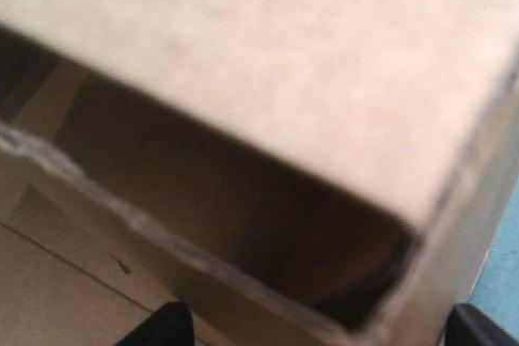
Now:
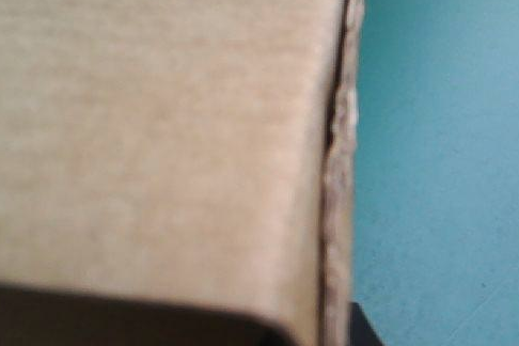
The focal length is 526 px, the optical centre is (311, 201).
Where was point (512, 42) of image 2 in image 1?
out of view
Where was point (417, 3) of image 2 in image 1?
out of view
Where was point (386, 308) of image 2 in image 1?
out of view
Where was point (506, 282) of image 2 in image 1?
out of view
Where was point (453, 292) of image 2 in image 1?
out of view
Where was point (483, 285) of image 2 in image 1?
out of view
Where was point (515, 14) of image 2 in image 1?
out of view
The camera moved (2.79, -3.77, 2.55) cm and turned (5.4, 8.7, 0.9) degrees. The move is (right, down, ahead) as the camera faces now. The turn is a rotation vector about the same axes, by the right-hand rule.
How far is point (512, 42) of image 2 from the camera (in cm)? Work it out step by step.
Match in image 1: out of view, so can't triangulate
Estimated depth ~ 35.5 cm
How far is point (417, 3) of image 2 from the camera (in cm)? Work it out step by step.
Match in image 1: out of view, so can't triangulate
Estimated depth ~ 37.8 cm
